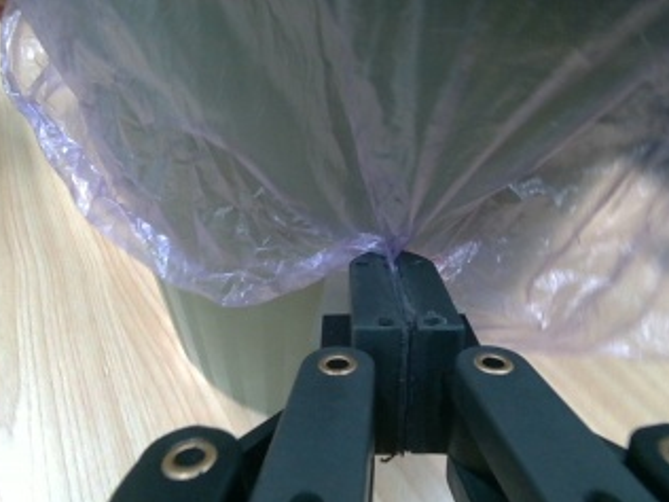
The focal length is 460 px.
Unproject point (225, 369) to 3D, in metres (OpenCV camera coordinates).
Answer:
(-0.048, 0.052, 0.204)

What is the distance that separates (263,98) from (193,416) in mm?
151

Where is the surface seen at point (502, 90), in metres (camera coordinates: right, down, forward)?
(0.032, -0.031, 0.087)

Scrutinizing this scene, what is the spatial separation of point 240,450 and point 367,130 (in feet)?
0.21

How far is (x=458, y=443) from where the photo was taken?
0.07 metres

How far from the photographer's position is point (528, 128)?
3.60 inches

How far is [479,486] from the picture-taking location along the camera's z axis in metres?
0.07

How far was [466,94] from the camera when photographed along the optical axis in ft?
0.29

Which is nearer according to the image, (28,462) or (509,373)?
(509,373)

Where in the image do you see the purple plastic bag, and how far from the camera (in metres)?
(346,134), 0.094 metres

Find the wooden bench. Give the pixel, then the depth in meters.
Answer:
(17, 316), 0.220 meters

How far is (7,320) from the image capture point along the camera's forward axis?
21.8cm

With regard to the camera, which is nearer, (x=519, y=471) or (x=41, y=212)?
(x=519, y=471)

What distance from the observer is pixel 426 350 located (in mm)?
79

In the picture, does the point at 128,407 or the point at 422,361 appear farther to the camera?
the point at 128,407

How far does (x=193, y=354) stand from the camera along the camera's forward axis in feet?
0.70

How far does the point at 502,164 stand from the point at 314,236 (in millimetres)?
49

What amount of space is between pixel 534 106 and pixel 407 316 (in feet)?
0.16

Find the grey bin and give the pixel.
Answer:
[240, 348]

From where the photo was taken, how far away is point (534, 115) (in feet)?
0.29
